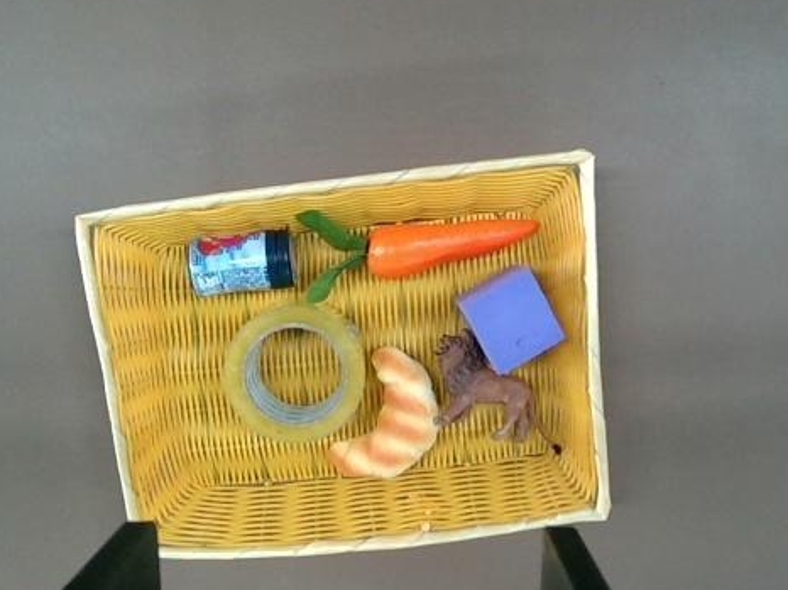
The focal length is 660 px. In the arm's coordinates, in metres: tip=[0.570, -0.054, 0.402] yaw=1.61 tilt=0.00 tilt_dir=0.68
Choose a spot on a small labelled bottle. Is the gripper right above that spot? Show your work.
Small labelled bottle: pixel (247, 262)
Where the gripper would land: (382, 318)
Offset right in the picture ≈ -0.103 m
Offset up in the picture ≈ 0.052 m
Picture right, in the arm's axes = (cos(yaw), sin(yaw)) = (cos(1.61), sin(1.61)) = (-0.039, 0.999)
Picture up, in the arm's axes = (-sin(yaw), cos(yaw)) = (-0.999, -0.039)
Move = offset right × picture right + offset up × picture up = -0.103 × (-0.039, 0.999) + 0.052 × (-0.999, -0.039) = (-0.048, -0.105) m
Target = tip + move = (0.570, -0.054) + (-0.048, -0.105) = (0.522, -0.159) m
Length of the move = √((-0.048)² + (-0.105)²) = 0.115 m
Lined up (within 0.02 m)? 0.115 ≥ 0.02, so no
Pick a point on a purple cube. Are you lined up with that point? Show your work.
Purple cube: pixel (506, 310)
Where the gripper would land: (382, 318)
Offset right in the picture ≈ 0.097 m
Offset up in the picture ≈ 0.013 m
Picture right, in the arm's axes = (cos(yaw), sin(yaw)) = (cos(1.61), sin(1.61)) = (-0.039, 0.999)
Picture up, in the arm's axes = (-sin(yaw), cos(yaw)) = (-0.999, -0.039)
Move = offset right × picture right + offset up × picture up = 0.097 × (-0.039, 0.999) + 0.013 × (-0.999, -0.039) = (-0.017, 0.096) m
Target = tip + move = (0.570, -0.054) + (-0.017, 0.096) = (0.553, 0.042) m
Length of the move = √((-0.017)² + 0.096²) = 0.097 m
Lined up (within 0.02 m)? 0.097 ≥ 0.02, so no
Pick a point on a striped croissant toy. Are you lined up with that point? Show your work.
Striped croissant toy: pixel (404, 431)
Where the gripper would land: (382, 318)
Offset right in the picture ≈ 0.017 m
Offset up in the picture ≈ -0.090 m
Picture right, in the arm's axes = (cos(yaw), sin(yaw)) = (cos(1.61), sin(1.61)) = (-0.039, 0.999)
Picture up, in the arm's axes = (-sin(yaw), cos(yaw)) = (-0.999, -0.039)
Move = offset right × picture right + offset up × picture up = 0.017 × (-0.039, 0.999) + (-0.090) × (-0.999, -0.039) = (0.089, 0.020) m
Target = tip + move = (0.570, -0.054) + (0.089, 0.020) = (0.659, -0.034) m
Length of the move = √(0.089² + 0.020²) = 0.091 m
Lined up (within 0.02 m)? 0.091 ≥ 0.02, so no
